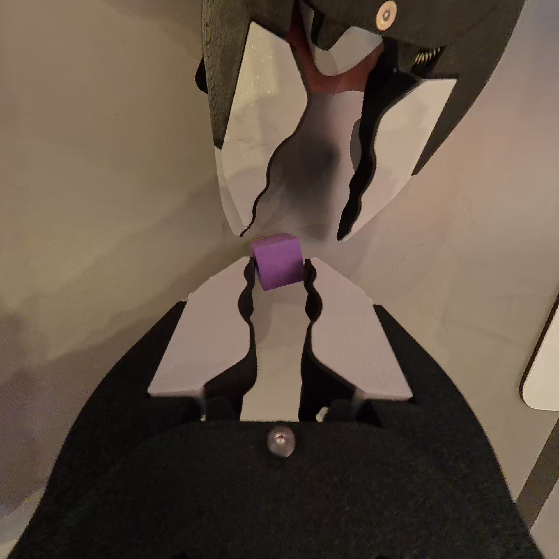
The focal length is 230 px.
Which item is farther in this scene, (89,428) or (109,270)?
(109,270)

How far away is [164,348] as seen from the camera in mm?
73

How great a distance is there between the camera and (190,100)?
0.490ft

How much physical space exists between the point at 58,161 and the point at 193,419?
0.591ft

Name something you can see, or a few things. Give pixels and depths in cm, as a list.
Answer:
- purple foam cube (277, 262): 12.6 cm

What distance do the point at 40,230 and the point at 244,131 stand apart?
0.155 m

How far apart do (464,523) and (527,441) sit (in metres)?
0.360

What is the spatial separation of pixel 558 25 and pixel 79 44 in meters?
0.325

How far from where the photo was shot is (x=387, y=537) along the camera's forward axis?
0.125ft

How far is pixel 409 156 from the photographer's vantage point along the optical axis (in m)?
0.112

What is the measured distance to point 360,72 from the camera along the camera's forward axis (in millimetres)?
114

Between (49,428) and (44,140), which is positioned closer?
(44,140)

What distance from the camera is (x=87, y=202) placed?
15.3cm

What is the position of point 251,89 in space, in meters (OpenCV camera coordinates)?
(-0.010, -0.068, 0.084)

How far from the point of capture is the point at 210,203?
0.164 meters

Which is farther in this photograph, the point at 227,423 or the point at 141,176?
the point at 141,176

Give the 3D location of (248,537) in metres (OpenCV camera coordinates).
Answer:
(-0.005, 0.042, 0.038)

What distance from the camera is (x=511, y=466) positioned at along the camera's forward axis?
0.267m
